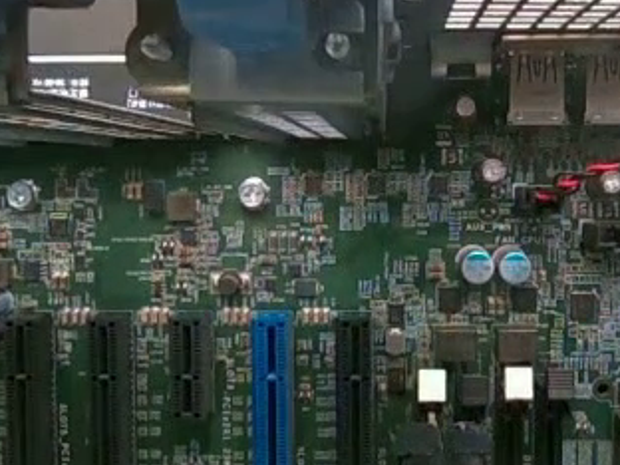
Could you figure out which of point (x=112, y=346) and point (x=64, y=106) is farther away? Answer: point (x=112, y=346)
is the green motherboard at (x=354, y=279) further away than 20 in from cam Answer: No.
What's the distance from my viewpoint to point (x=50, y=330)? Use inches. Answer: 8.1
Let me know how far beyond point (x=285, y=2) point (x=114, y=90) sits along the viewing direction. Use inches. Answer: 5.0
Work out how far the green motherboard at (x=354, y=279) is from point (x=28, y=316). Use inches. Answer: 3.2
From this vantage point, how far off is point (x=60, y=442)? Use inches. Answer: 8.3
I want to know how far point (x=28, y=316) is from the camera. Use inches. Answer: 7.9
